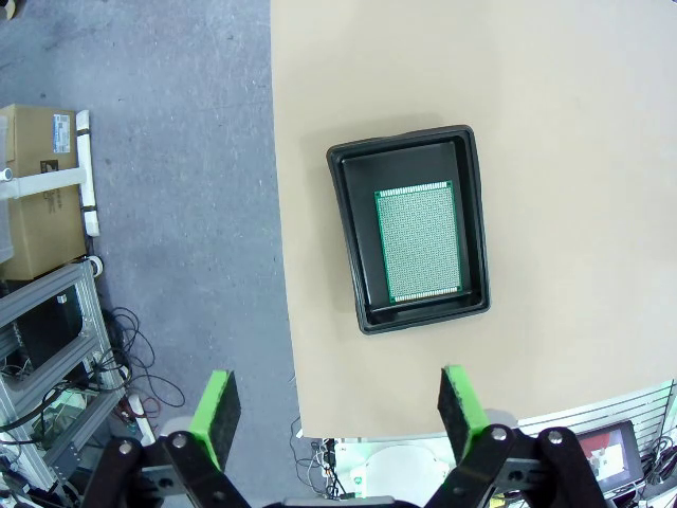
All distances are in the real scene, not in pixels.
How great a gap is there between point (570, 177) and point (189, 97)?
121.4cm

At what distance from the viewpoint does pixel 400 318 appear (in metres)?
0.389

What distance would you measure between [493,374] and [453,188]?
0.236 m

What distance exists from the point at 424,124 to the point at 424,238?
11.6 cm

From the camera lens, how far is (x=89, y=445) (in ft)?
5.066

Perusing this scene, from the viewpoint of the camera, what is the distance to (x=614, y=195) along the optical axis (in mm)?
367

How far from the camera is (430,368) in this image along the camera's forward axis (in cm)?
43.0

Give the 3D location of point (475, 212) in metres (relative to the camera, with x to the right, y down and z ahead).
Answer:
(0.131, -0.044, 0.347)

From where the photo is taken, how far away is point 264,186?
125.8 centimetres

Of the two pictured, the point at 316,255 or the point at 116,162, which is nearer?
the point at 316,255

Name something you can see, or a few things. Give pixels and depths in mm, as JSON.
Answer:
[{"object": "flat BCB", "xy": [422, 241], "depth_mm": 386}]

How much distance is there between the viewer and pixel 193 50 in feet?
3.675

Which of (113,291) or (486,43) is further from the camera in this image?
(113,291)

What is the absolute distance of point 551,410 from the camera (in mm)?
449

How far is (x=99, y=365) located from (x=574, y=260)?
5.156 ft

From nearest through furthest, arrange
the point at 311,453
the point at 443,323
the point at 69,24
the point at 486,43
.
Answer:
the point at 486,43
the point at 443,323
the point at 69,24
the point at 311,453

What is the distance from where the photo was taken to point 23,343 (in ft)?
3.792

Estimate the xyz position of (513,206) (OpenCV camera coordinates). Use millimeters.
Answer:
(186, -55, 375)
